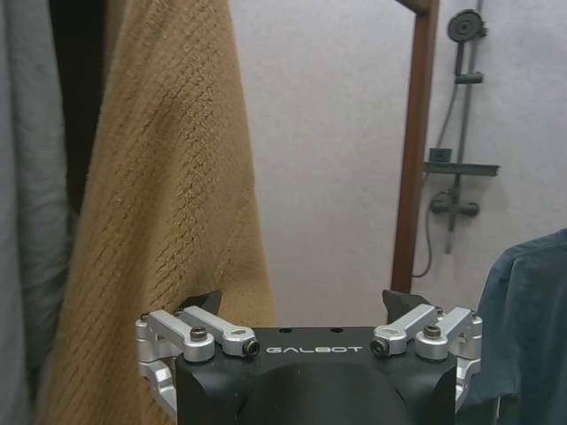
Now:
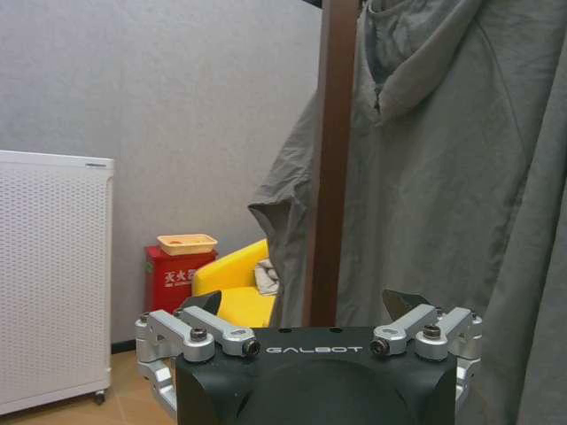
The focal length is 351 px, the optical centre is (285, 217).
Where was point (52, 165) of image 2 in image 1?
out of view
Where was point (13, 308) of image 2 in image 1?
out of view
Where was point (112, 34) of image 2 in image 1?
out of view
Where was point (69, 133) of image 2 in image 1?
out of view
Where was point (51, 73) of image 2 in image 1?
out of view
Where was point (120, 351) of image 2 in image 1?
out of view
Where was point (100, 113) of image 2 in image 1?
out of view
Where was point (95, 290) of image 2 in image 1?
out of view
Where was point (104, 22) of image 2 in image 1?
out of view
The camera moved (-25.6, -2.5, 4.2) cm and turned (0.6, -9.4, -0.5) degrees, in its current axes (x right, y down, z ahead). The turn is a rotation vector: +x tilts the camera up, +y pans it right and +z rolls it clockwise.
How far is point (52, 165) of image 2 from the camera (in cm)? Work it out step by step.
In image 1: out of view, so can't triangulate
Estimated depth ≈ 118.5 cm
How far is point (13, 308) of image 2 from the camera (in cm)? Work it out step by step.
In image 1: out of view, so can't triangulate
Estimated depth ≈ 115.6 cm
